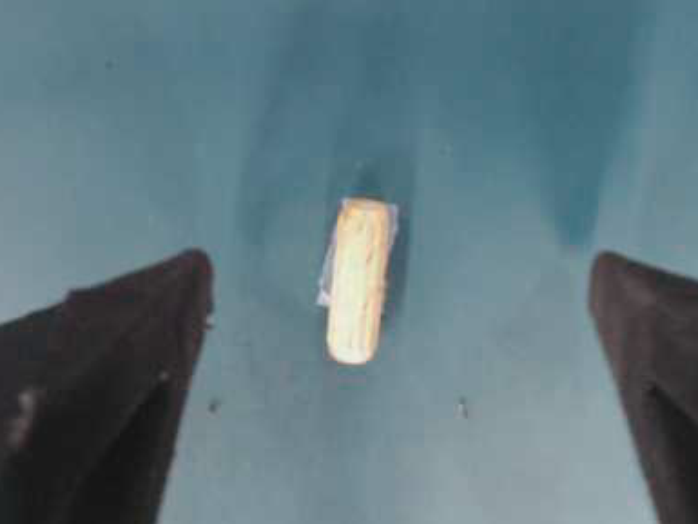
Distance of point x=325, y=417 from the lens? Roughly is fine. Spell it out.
nineteen centimetres

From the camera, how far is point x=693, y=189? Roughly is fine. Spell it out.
eighteen centimetres

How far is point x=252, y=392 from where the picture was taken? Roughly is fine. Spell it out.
nineteen centimetres

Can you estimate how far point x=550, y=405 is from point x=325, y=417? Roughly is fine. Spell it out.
four centimetres

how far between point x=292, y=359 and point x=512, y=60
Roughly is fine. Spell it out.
six centimetres

